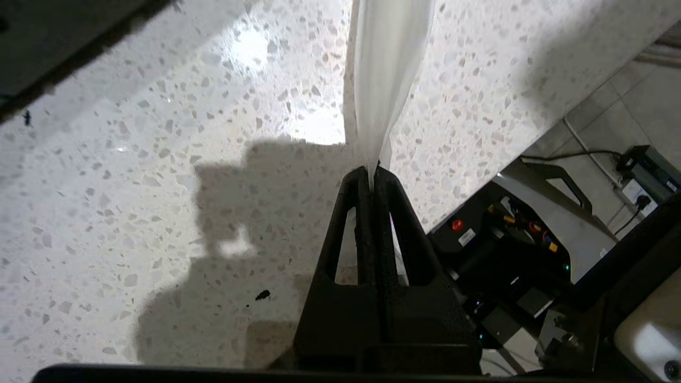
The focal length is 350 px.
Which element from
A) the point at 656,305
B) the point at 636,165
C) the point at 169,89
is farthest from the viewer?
the point at 636,165

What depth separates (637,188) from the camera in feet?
3.469

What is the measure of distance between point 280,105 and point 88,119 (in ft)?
0.249

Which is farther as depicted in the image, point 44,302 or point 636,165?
point 636,165

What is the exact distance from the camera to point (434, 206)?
0.154 m

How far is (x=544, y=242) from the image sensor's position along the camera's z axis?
34.09 inches

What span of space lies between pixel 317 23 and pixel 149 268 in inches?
4.85

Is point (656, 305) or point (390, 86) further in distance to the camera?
point (656, 305)

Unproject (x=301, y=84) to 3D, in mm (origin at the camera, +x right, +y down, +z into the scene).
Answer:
(-16, -46, 144)

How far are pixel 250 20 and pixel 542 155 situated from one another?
113.3 cm

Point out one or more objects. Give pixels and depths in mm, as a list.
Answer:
- long white toiletry packet (385, 74): 145 mm

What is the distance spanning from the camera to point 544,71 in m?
0.155

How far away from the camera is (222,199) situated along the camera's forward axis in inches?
5.68

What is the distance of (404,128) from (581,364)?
0.193 m

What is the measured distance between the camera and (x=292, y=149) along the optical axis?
0.146m

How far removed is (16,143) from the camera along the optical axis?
135mm

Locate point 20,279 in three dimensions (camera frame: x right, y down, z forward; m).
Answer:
(-0.129, 0.034, 0.138)

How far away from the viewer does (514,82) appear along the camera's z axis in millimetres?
154
